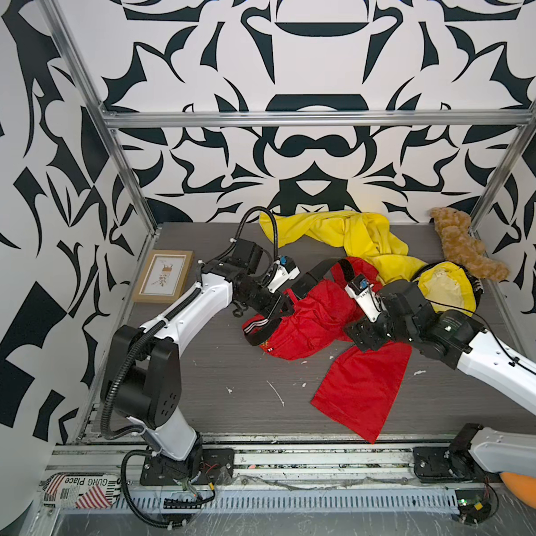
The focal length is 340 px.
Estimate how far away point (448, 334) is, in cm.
52.7
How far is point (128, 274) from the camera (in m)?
1.141
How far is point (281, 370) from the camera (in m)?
0.889
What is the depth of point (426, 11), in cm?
76.0
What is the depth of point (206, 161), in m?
1.065
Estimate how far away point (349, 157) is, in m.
1.059
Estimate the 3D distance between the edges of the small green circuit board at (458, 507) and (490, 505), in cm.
6.9
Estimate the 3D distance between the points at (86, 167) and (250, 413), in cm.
76.9
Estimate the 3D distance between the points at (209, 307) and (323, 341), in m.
0.386
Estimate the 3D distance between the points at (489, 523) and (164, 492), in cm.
68.4
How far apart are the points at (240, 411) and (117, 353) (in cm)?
47.0
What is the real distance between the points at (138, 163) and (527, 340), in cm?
127.7
